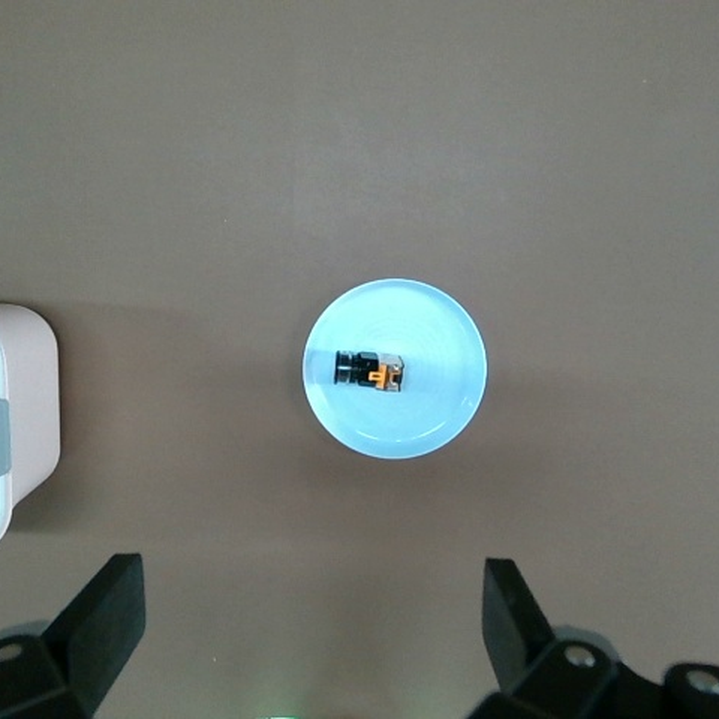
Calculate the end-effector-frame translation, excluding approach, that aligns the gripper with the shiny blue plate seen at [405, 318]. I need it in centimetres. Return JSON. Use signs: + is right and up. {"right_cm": 6.4, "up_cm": 5.4}
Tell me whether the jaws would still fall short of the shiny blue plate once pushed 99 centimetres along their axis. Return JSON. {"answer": false}
